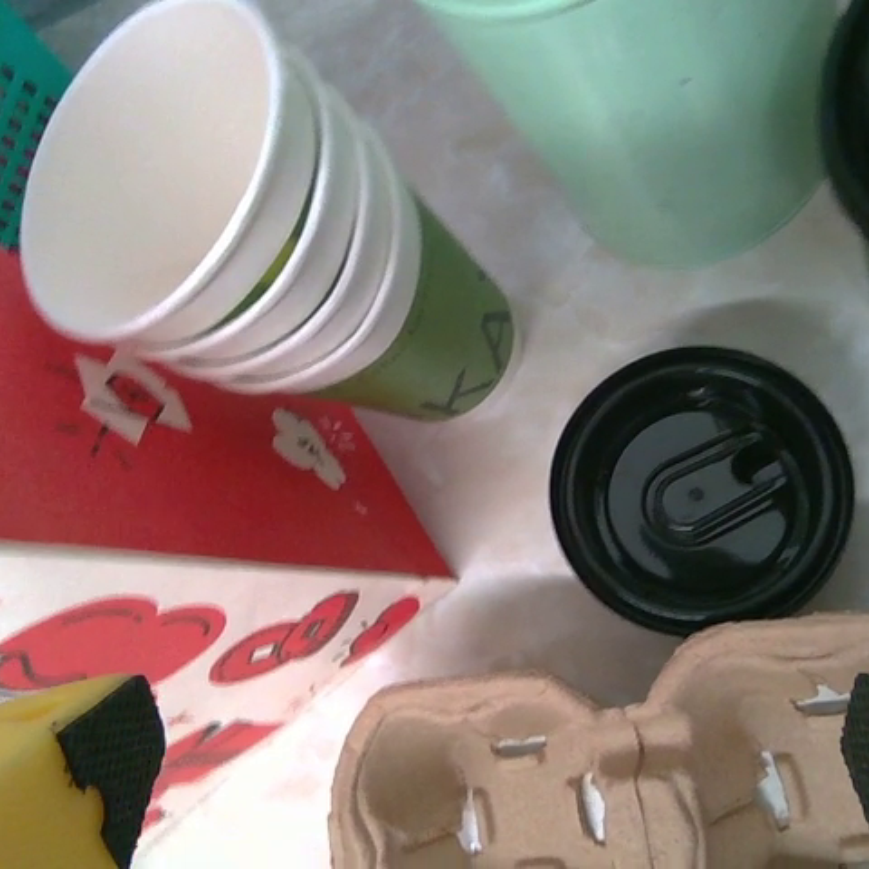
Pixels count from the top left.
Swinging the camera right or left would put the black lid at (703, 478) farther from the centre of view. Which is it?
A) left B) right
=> A
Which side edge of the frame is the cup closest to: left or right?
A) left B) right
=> B
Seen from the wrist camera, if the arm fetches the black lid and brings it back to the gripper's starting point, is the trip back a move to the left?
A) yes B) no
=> A
